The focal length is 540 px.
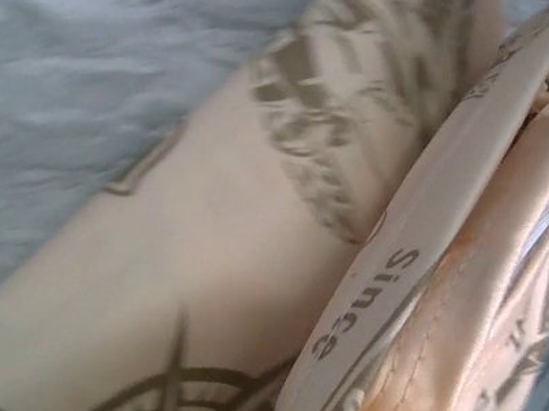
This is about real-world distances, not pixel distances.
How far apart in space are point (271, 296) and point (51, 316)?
5.7cm

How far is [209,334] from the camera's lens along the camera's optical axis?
0.436ft

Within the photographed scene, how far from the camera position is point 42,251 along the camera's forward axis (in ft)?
0.362

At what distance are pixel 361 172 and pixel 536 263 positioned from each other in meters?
0.055

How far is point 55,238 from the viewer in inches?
4.39

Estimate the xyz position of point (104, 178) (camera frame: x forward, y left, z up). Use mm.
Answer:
(118, 37, 6)

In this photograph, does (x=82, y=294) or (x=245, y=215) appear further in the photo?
(x=245, y=215)

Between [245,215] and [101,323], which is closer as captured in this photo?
[101,323]

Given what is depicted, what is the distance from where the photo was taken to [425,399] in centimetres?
9.2

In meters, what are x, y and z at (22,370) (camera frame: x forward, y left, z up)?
(0.107, 0.052, -0.034)

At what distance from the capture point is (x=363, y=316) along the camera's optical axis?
86 millimetres

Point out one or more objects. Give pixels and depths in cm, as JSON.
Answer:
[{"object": "shirt", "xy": [183, 308], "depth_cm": 12.8}]

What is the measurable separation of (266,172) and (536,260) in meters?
0.073

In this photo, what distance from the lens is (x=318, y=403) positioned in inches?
3.02

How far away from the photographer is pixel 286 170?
0.146 metres

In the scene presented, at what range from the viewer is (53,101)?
4.35 inches

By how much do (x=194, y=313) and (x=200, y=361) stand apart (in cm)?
1.3
